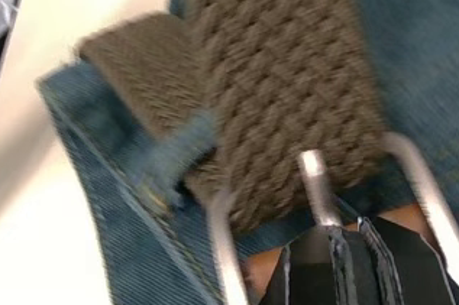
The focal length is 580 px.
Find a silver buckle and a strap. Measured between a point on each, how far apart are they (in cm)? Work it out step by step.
Silver buckle: pixel (398, 146), depth ≈ 10.8 cm
Strap: pixel (274, 19), depth ≈ 10.2 cm
Offset in the image plane ≈ 3.2 cm
Depth offset = 10.8 - 10.2 = 0.6 cm
Distance = √(offset in the image plane² + depth offset²) = √(3.2² + 0.6²) = 3.3 cm
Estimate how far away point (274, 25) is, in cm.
10.2
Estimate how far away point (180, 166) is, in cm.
13.3
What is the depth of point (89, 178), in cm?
19.5
